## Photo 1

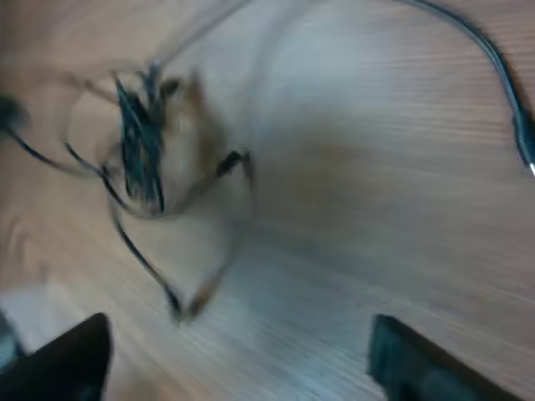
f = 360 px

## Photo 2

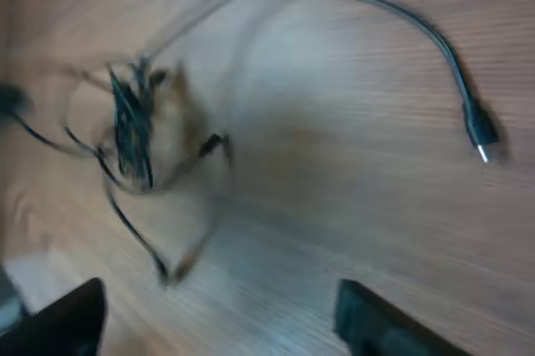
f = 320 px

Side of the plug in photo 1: right.
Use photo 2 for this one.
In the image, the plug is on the right.
